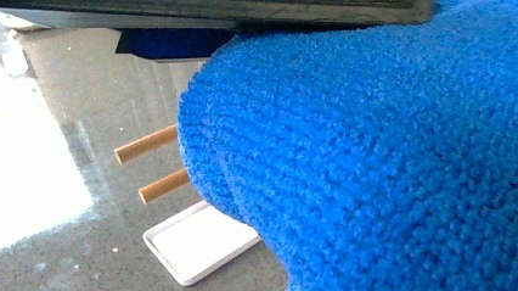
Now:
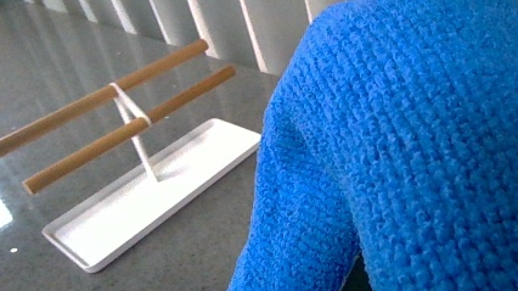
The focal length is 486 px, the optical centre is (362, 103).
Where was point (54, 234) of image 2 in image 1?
[152, 240]
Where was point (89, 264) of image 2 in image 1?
[182, 277]
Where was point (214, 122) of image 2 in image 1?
hidden
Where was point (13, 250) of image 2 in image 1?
[115, 249]
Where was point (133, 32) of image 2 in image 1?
hidden
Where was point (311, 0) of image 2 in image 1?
hidden
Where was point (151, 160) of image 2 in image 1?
hidden
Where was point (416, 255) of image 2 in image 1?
on the gripper
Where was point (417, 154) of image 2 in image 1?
moved
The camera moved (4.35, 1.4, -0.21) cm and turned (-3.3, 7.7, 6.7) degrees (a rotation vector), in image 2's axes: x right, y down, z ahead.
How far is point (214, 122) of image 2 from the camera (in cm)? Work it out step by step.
In image 1: hidden, so can't triangulate
Depth by eye ≈ 69.8 cm
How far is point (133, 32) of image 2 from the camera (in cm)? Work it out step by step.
In image 1: hidden, so can't triangulate
Depth by eye ≈ 109.2 cm
